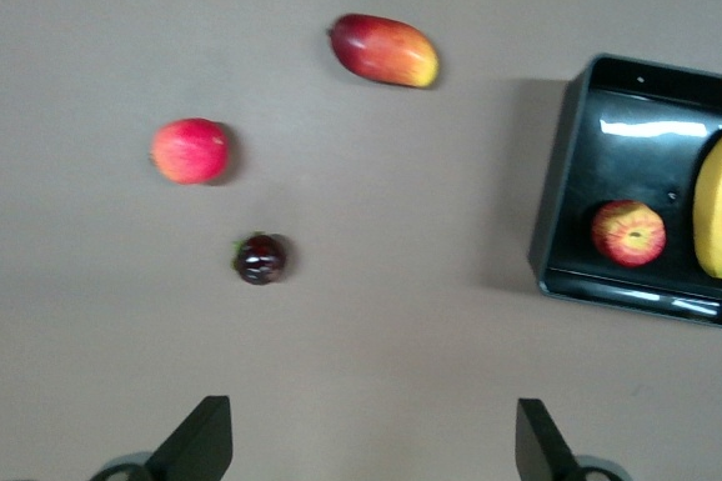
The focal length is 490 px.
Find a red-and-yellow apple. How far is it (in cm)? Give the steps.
Pixel: (190, 146)
Endpoints: (150, 154), (227, 147)
Size in the image = √((227 - 150)² + (154 - 147)²) = 77 px
Real size ≈ 8.2 cm
Distance from the camera = focal length · real size / size in the image = 490 · 8.2 / 77 = 52.2 cm
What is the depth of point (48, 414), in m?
0.663
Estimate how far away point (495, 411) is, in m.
0.632
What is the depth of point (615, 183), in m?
0.571
